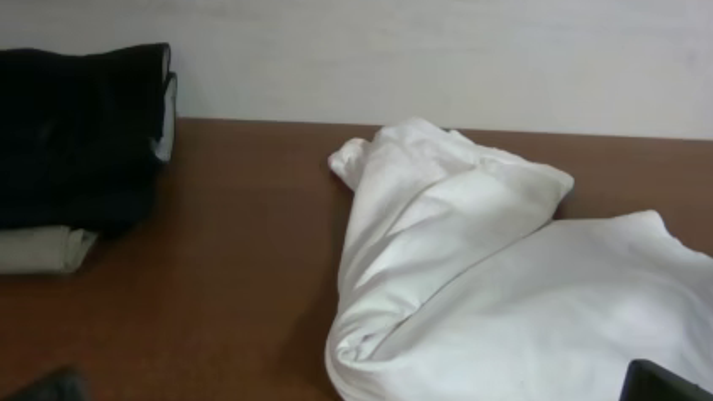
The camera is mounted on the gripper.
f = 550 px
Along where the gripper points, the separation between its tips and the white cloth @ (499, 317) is 177 mm.
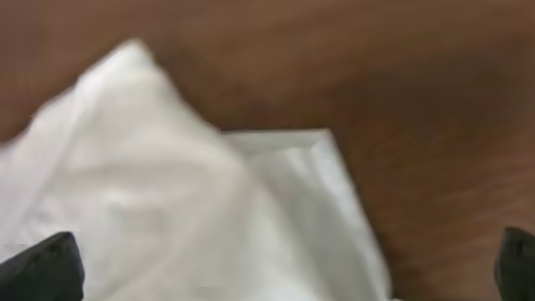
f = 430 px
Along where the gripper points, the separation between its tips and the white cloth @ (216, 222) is 59 mm.
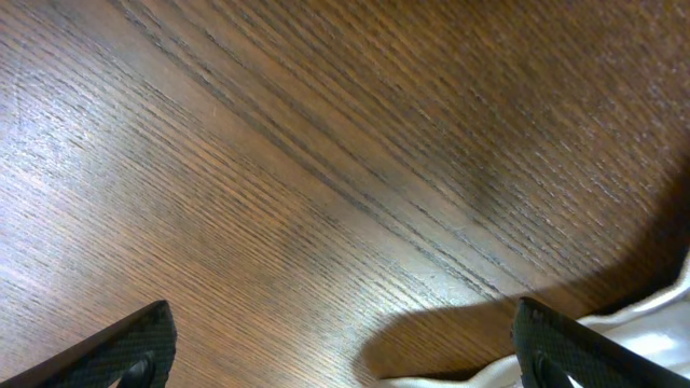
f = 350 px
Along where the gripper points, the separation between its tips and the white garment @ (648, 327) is 17 mm.
